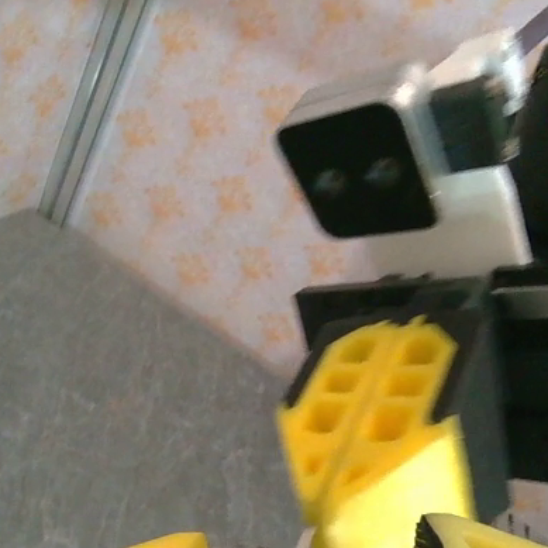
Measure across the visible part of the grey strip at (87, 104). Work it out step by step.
Real size ≈ 3.9 cm
Opposite edges: (75, 100), (107, 113)
Apparent size = √((107 − 75)² + (113 − 100)²) = 35 px
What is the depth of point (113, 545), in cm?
45.5
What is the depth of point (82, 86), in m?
0.650
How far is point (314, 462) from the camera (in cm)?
13.5
